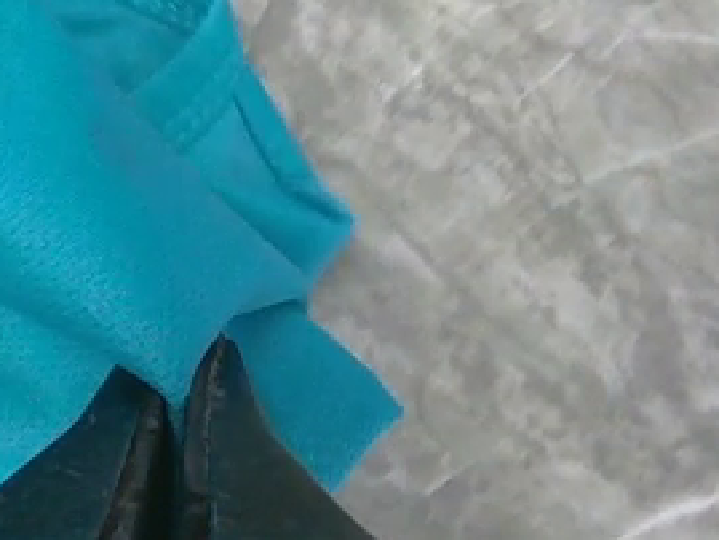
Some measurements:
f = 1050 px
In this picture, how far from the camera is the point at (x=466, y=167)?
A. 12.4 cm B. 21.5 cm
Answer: B. 21.5 cm
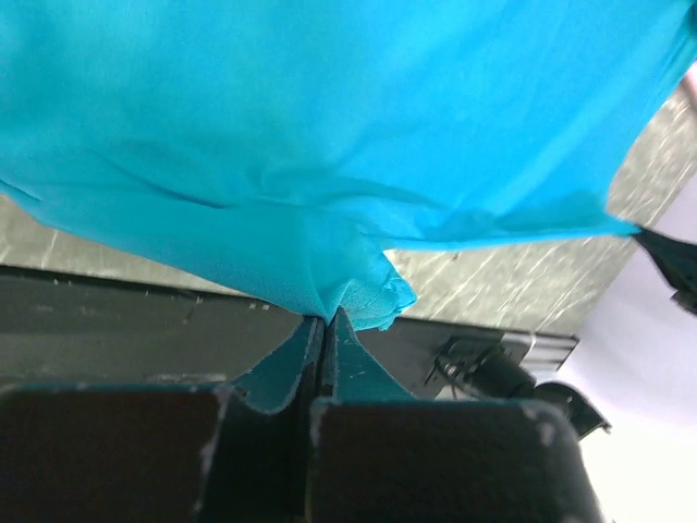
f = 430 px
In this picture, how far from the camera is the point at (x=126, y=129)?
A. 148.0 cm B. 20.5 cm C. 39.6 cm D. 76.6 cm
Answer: B. 20.5 cm
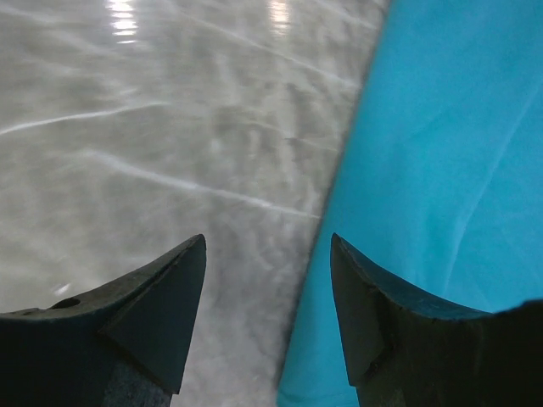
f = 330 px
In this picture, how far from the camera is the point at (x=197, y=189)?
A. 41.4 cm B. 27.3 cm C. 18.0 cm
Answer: C. 18.0 cm
